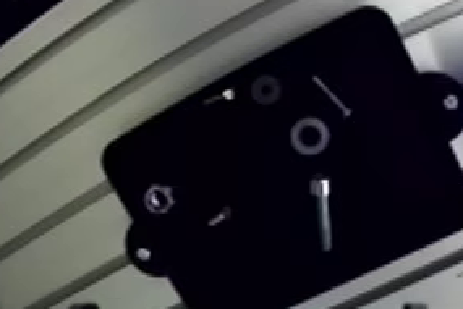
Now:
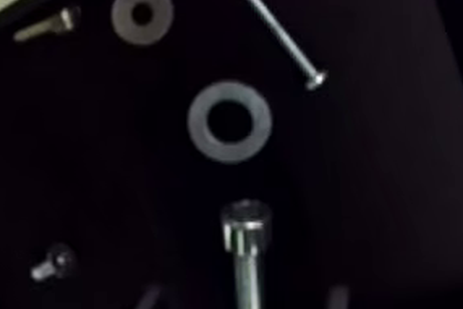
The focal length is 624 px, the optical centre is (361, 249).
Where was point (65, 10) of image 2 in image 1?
[228, 90]
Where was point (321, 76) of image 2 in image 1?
[349, 111]
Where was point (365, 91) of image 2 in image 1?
[369, 116]
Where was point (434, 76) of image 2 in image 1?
[399, 106]
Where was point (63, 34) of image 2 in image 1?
[229, 100]
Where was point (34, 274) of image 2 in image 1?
[210, 223]
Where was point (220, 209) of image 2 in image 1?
[308, 179]
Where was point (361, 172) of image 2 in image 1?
[372, 154]
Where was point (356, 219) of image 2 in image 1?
[372, 177]
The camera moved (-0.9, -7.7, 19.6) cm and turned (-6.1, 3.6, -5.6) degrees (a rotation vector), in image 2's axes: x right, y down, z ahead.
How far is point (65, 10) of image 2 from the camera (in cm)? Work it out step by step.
In image 1: (228, 90)
Lens distortion: too large to triangulate
Estimated depth: about 14.4 cm
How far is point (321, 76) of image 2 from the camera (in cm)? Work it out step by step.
In image 1: (349, 111)
Lens distortion: too large to triangulate
Estimated depth: about 15.9 cm
